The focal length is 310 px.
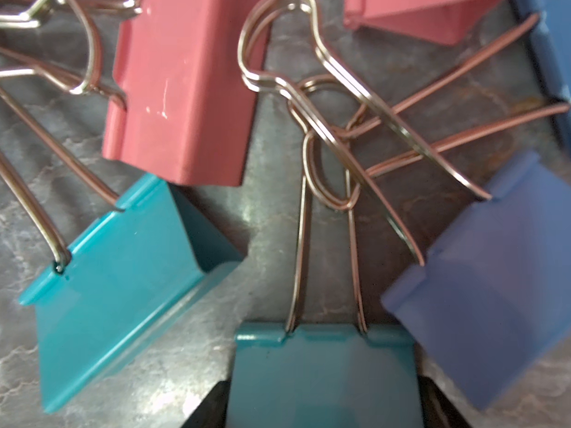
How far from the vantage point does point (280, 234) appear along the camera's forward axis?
93 mm

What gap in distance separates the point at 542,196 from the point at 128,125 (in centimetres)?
10.0

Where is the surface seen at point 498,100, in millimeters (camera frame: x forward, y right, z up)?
(78, 57, 28)

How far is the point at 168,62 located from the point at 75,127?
40 millimetres

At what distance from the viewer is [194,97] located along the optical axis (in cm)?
7.4

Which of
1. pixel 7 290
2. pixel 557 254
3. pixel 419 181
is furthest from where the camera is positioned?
pixel 7 290

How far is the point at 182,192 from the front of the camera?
9.5cm

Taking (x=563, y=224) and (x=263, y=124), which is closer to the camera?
(x=563, y=224)

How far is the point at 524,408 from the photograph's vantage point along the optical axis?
3.45 inches

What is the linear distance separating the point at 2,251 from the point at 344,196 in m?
0.106

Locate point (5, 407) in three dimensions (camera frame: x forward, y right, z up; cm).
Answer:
(11.2, -9.1, -6.0)

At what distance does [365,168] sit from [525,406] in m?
0.086

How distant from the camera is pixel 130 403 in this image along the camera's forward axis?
10.6 centimetres

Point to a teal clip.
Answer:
(323,410)

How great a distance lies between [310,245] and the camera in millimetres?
92

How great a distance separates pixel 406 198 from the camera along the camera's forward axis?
0.086 meters

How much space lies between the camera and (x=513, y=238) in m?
0.066

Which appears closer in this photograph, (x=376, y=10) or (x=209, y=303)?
(x=376, y=10)
